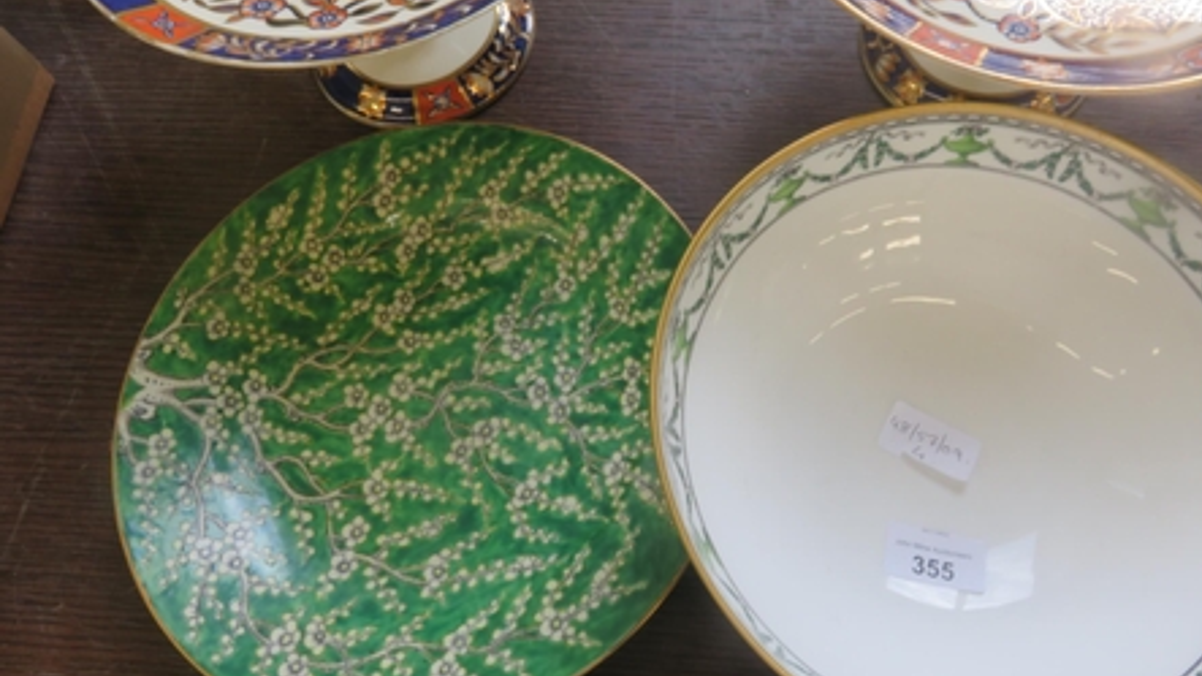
Prompt: If I'm looking through this camera, how far away is the green plate with floral pattern @ (x=408, y=424) in centimetres? Number only.
Response: 60.2

Prompt: If I'm looking through this camera, how far away is the ceramic plate @ (x=997, y=422) in centimetres? Number only.
Response: 57.4

Prompt: If I'm looking through this camera, how far away is the cake stand pedestal foot @ (x=438, y=71) in centimetres? Number only.
Response: 67.0

Prompt: If I'm looking through this camera, how far away is point (x=139, y=166) in centimetres? Number only.
Response: 68.1

Prompt: If I'm looking through this camera, how far away is point (x=858, y=310) in centimetres? Number only.
Response: 58.1

Prompt: If I'm looking through this camera, how far away is point (x=166, y=503) in centimetres? Number only.
Response: 57.2

Prompt: Estimate the distance from the camera to point (x=953, y=1). In centimetres, please. Number only.
Response: 58.1

